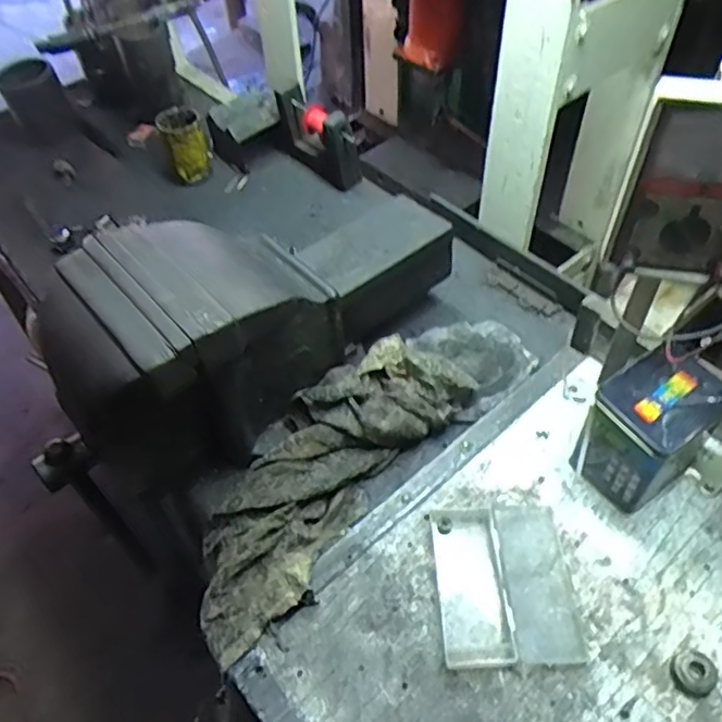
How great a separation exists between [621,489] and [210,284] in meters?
0.496

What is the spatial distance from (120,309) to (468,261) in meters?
0.581

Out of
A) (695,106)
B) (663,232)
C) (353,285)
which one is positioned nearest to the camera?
(695,106)

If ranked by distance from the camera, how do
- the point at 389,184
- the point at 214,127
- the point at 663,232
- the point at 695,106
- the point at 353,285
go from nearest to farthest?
the point at 695,106, the point at 663,232, the point at 353,285, the point at 214,127, the point at 389,184

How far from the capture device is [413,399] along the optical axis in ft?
2.538

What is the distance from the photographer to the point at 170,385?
0.595 metres

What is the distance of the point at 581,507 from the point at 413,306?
36.8cm

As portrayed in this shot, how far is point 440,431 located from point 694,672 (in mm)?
369

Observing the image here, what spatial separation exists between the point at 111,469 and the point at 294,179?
641 millimetres

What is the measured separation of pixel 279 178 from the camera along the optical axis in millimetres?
1157

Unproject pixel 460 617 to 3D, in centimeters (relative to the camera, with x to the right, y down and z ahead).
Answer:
(10.2, 26.1, 64.4)

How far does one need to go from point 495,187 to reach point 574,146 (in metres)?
0.310

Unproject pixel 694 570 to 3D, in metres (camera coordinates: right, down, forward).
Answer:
(0.352, 0.221, 0.666)

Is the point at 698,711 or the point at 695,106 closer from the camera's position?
the point at 695,106

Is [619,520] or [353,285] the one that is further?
[353,285]

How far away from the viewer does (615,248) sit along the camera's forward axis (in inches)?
23.15

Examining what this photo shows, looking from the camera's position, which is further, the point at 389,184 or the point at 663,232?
the point at 389,184

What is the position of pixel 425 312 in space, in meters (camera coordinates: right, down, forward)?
(0.099, -0.074, 0.962)

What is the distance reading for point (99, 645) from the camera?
147.4 cm

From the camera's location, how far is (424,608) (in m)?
0.654

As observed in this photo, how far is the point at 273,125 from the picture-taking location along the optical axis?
3.837ft

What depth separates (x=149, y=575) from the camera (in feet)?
4.761

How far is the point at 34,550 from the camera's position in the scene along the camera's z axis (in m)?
1.425
